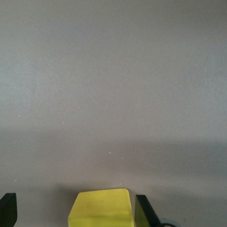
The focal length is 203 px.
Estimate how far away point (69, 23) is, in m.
0.19
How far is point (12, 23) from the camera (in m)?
0.20
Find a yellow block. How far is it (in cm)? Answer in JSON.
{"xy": [103, 216], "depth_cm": 14.6}
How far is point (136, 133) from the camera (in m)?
0.19
